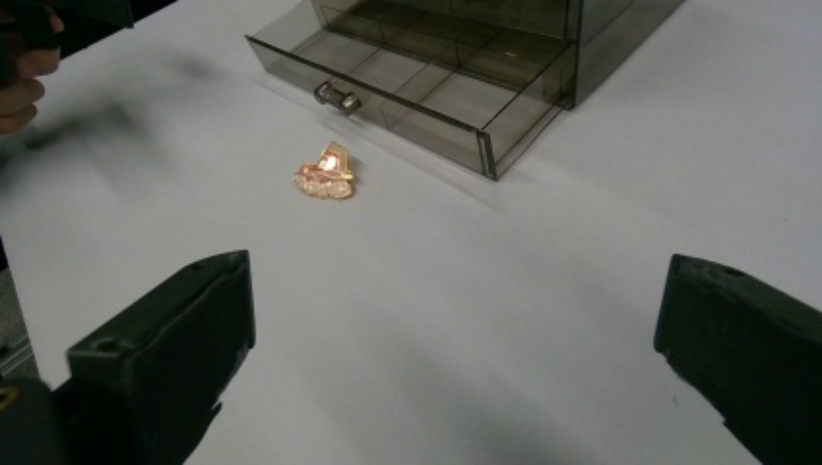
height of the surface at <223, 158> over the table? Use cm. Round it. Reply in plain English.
Its height is 0 centimeters.

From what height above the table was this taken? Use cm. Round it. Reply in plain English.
The camera is at 15 centimeters.

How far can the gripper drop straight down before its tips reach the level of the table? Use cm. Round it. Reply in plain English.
The drop is 6 centimeters.

